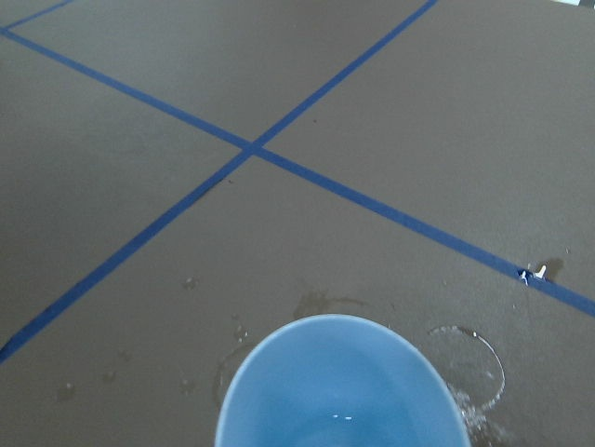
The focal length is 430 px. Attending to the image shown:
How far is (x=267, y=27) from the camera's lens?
1.687ft

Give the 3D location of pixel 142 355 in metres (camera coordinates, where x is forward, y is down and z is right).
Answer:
(0.236, 0.073, -0.085)

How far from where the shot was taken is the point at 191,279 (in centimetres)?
26.9

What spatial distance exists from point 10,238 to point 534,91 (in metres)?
0.46

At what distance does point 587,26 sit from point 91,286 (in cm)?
58.0

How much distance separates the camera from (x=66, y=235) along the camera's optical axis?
0.977ft

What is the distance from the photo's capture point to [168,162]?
348mm

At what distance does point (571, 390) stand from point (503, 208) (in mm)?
129

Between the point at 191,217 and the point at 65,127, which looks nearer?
the point at 191,217

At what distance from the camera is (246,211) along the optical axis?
0.31 metres

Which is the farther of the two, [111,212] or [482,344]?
[111,212]

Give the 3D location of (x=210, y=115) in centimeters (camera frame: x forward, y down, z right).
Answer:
(39.2, -9.7, -7.9)

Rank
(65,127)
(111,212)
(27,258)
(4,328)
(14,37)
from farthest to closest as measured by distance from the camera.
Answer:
(14,37), (65,127), (111,212), (27,258), (4,328)

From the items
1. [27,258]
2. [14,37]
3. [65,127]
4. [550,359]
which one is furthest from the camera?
[14,37]

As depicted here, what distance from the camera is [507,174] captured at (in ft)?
1.07

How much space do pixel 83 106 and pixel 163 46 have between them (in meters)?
0.13

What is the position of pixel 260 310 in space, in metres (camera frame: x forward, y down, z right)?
(0.253, 0.052, -0.022)

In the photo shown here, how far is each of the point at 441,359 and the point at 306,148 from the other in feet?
0.65

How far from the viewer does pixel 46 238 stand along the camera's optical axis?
0.971ft

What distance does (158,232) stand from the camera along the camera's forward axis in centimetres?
29.7

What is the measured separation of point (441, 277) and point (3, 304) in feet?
0.88

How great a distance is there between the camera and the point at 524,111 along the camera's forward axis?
0.38 meters

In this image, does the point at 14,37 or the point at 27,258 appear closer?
the point at 27,258
